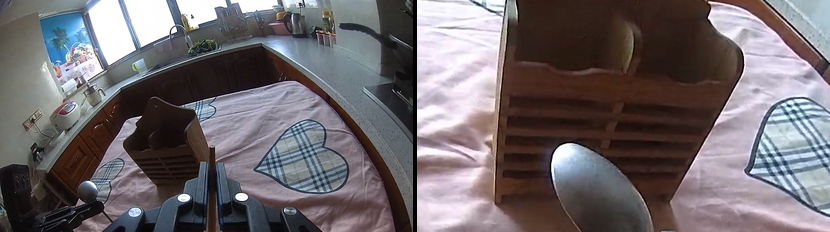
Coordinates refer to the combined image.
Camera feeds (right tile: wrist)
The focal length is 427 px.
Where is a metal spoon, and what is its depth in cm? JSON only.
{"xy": [599, 199], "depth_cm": 10.6}
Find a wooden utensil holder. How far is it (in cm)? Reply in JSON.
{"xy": [614, 96], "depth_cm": 24.7}
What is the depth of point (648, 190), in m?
0.321
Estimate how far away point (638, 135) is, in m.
0.275
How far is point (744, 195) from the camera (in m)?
0.370
